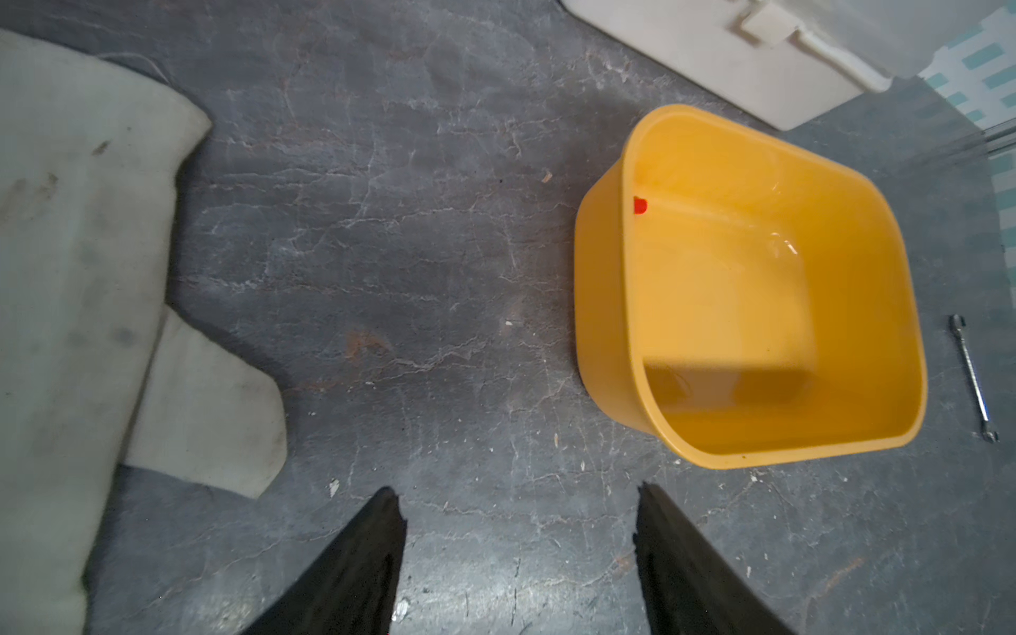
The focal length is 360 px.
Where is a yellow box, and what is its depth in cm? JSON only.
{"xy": [749, 345], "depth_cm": 26.3}
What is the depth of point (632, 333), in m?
0.147
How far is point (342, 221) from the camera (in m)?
0.171
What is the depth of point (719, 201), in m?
0.259
